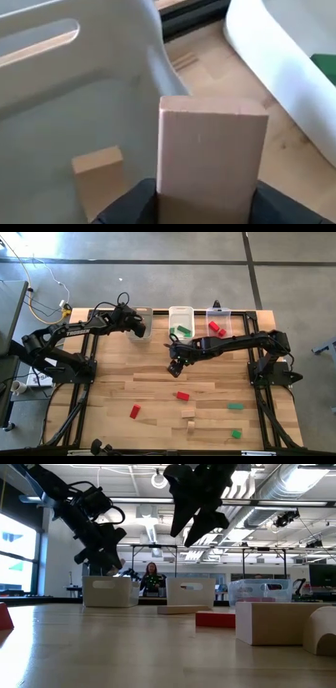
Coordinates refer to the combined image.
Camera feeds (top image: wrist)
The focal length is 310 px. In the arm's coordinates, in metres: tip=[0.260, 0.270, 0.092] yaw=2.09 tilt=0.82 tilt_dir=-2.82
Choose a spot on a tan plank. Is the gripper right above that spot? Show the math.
Tan plank: at (208, 181)
Going straight down, the gripper lands at: (203, 194)
Gap right in the image ≈ -0.005 m
Gap up in the image ≈ -0.002 m
Image right, in the arm's axes = (cos(yaw), sin(yaw)) = (cos(2.09), sin(2.09)) = (-0.496, 0.868)
Image up, in the arm's axes = (-sin(yaw), cos(yaw)) = (-0.868, -0.496)
Move = gap right · image right + gap up · image up = -0.005 · (-0.496, 0.868) + (-0.002) · (-0.868, -0.496) = (0.004, -0.003) m
Target = tip + move = (0.260, 0.270) + (0.004, -0.003) = (0.264, 0.267) m
Length of the move = √(0.004² + (-0.003)²) = 0.005 m
Lined up (within 0.02 m)? 0.005 < 0.02, so yes
